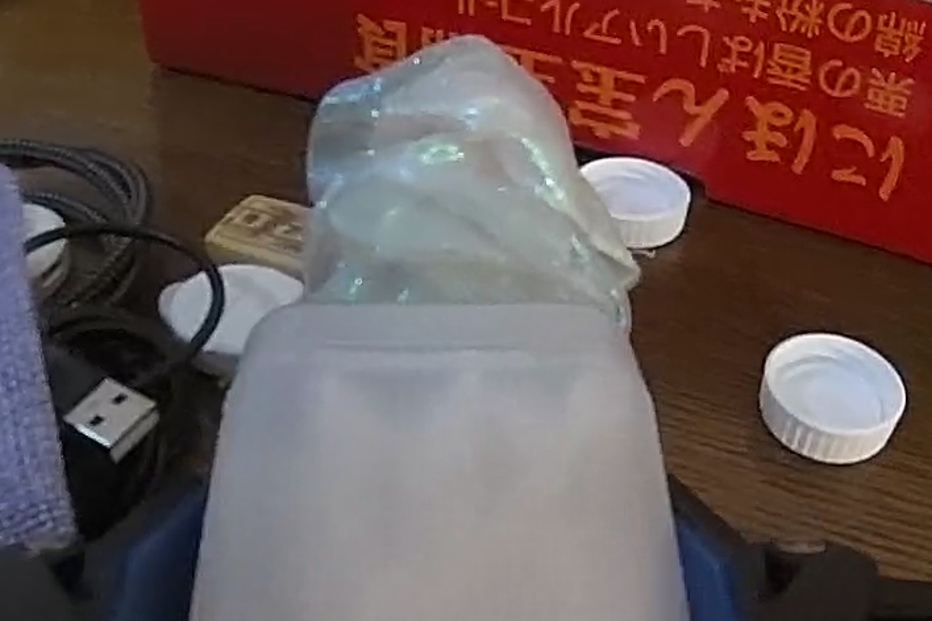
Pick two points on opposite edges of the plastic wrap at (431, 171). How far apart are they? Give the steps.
Real size: about 5.4 cm
Edge pixels: (308, 161), (589, 184)
Size in the image = sqrt((589 - 308)^2 + (184 - 161)^2) = 282 px
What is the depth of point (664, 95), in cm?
24.3
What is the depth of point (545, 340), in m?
0.126
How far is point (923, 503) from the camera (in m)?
0.172
